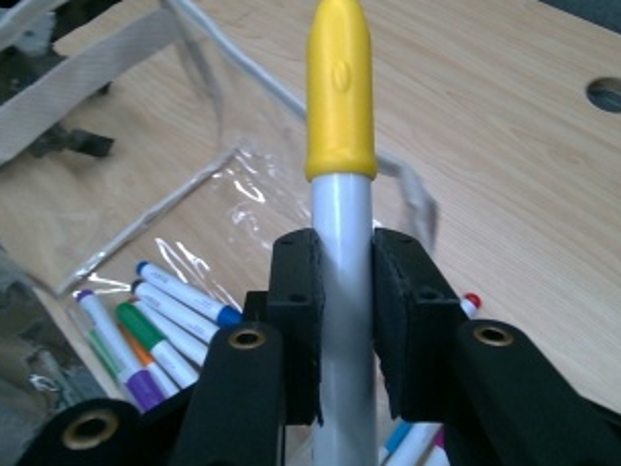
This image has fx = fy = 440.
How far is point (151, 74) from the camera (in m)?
0.509
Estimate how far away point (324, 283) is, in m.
0.103
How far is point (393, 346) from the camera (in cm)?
8.3
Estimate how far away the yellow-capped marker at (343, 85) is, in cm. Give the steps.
True size ~ 1.7 cm
Edges: (308, 85), (371, 85)
Size in pixels = 371 - 308 = 63 px
Distance = focal length * true size / size in pixels = 440 * 1.7 / 63 = 11.9 cm
